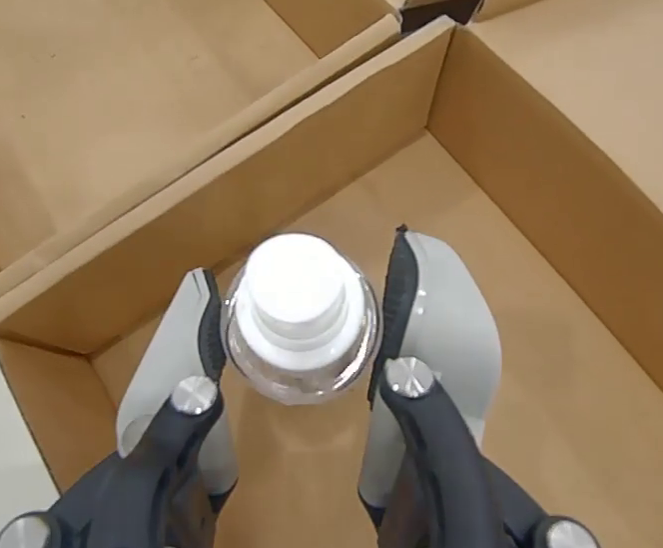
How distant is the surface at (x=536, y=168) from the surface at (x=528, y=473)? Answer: 12.8cm
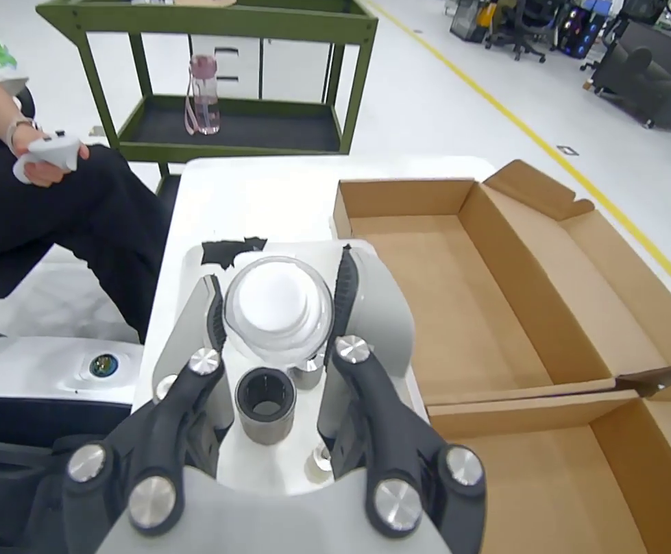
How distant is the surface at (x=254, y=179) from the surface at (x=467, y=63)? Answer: 334.4cm
